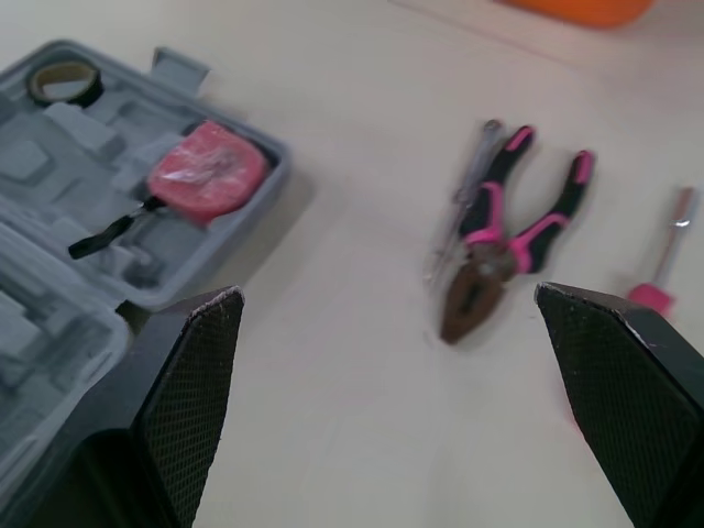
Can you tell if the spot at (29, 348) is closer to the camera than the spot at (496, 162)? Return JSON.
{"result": true}
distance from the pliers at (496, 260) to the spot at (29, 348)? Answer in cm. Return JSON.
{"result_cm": 22.9}
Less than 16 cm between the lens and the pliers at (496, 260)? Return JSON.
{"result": false}
